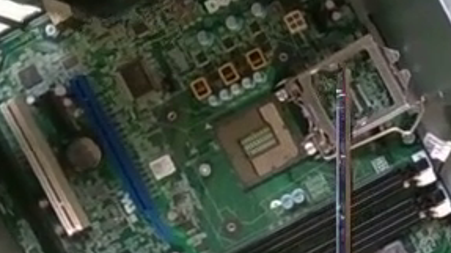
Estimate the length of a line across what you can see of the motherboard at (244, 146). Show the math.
Physical span ≈ 25.0 cm
Endpoints: (24, 251), (403, 72)
Apparent span = √((403 - 24)² + (251 - 72)²) = 419 px
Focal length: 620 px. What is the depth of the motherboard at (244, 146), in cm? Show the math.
Distance = focal length × physical span / apparent span = 620 × 25.0 / 419 = 37.0 cm
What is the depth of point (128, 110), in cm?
37.0
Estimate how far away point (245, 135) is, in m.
0.37
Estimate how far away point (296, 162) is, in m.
0.37
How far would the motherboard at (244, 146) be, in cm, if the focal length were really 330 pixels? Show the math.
Distance = focal length × physical span / apparent span = 330 × 25.0 / 419 = 19.7 cm
